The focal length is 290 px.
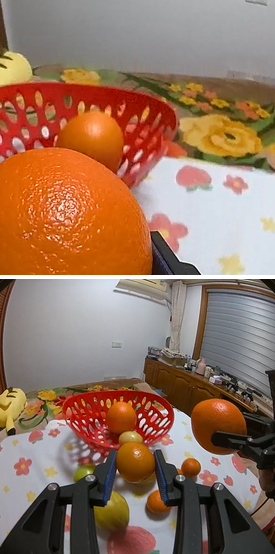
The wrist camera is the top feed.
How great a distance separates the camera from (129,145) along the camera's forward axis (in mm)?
358

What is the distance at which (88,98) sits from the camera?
0.393m

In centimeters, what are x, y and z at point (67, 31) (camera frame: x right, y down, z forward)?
(-50.3, -82.3, 208.4)

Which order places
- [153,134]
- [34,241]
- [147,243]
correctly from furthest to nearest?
[153,134] > [147,243] > [34,241]

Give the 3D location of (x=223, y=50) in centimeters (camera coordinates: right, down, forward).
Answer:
(65.3, -61.3, 199.7)

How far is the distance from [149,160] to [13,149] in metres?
0.205

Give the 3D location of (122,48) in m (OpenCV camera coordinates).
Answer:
(-0.090, -0.658, 2.104)

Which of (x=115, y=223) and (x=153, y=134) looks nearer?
(x=115, y=223)

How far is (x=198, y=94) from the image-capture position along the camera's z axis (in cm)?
127.6

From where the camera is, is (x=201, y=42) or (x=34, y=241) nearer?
(x=34, y=241)

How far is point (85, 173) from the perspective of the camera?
95 millimetres

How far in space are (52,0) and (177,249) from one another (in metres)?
2.135

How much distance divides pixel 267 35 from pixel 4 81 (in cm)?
178.1

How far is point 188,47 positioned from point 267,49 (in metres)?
0.609

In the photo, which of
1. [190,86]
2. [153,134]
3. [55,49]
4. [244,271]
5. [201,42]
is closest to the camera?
[244,271]

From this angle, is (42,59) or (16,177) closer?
(16,177)

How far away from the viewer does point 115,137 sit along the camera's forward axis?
32.6cm

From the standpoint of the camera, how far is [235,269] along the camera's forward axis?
10.18 inches

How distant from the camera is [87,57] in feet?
7.167

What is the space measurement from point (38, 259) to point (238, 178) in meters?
0.354

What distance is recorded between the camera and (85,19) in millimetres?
2018

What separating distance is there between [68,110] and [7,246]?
0.337 metres

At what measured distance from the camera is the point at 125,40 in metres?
2.067
